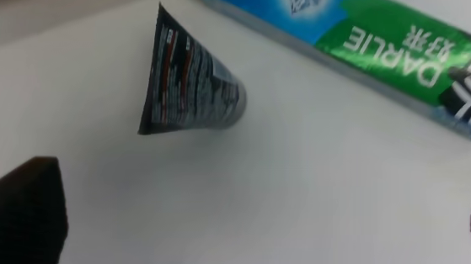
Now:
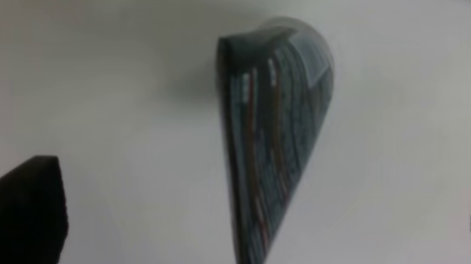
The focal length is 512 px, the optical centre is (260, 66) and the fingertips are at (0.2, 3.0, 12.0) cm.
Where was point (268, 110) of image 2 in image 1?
[182, 60]
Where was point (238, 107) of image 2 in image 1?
[164, 42]
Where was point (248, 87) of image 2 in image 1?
[172, 37]
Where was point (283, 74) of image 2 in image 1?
[195, 50]
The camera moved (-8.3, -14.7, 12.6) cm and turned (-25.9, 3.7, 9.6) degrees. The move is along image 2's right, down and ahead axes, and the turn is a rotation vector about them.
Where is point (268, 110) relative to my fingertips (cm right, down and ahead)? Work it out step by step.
Same point in image 1: (182, 60)
Lens distortion: small
Corrected for the turn = (182, 60) rotated by (25.9, -3.7, -9.6) degrees = (116, -172)
Parallax in y = -172 - 110 = -282 px
Pixels from centre = -172 - 66 = -238 px
Depth = (focal length · move down - pixels from centre · move ahead) / parallax = (512 · (-14.7) - (-238) · 12.6) / (-282) = (-7526.4 - (-2998.8)) / (-282) = -4527.6 / (-282) = 16.1 cm
Right of the camera = (x - centre x) · depth / focal length = (268 - 260) · 16.1 / 512 = 0.3 cm
Down from the camera = (y - centre y) · depth / focal length = (110 - 66) · 16.1 / 512 = 1.4 cm
Offset = (right, down, depth) - fingertips = (0.3, 1.4, 16.1) - (0.2, 3.0, 12.0) = (0.1, -1.6, 4.1) cm
Between the fingers? no
